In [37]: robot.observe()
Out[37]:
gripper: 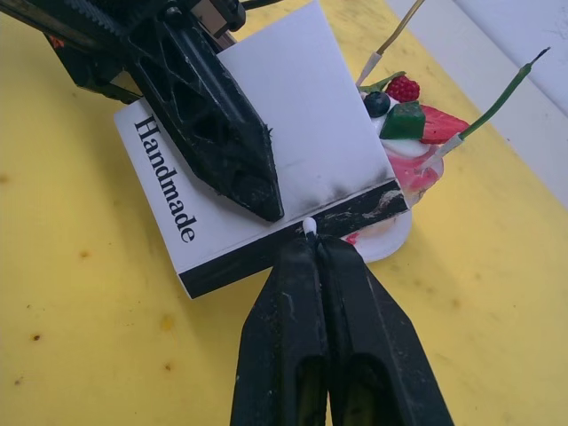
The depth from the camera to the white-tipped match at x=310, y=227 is 10.9 cm.
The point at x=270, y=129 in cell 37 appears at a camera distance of 11.6 cm.
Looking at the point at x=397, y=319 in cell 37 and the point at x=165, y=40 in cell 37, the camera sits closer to the point at x=397, y=319 in cell 37.
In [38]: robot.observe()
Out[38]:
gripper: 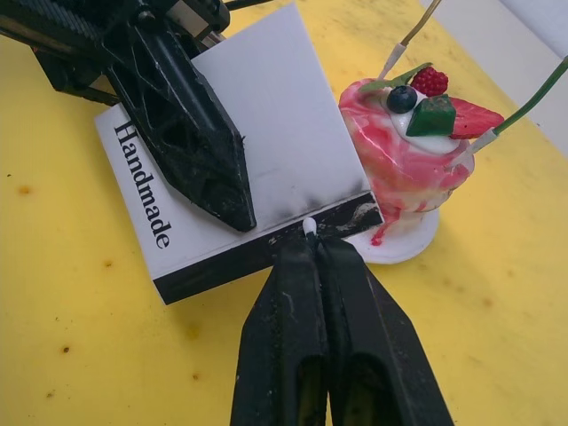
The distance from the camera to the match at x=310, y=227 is 10.8 cm.
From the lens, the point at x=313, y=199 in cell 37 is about 11.7 cm away.
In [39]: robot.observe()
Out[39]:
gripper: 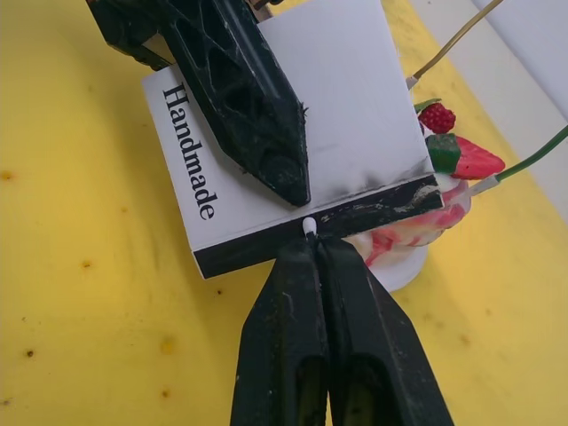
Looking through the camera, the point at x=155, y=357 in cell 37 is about 15.3 cm away.
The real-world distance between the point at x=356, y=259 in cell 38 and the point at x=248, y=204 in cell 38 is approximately 4.6 cm.
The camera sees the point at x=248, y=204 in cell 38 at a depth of 11.2 cm.
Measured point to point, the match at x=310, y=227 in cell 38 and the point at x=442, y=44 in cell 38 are 40.9 cm apart.
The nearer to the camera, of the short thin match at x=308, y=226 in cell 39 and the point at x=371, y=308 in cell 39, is the point at x=371, y=308 in cell 39.
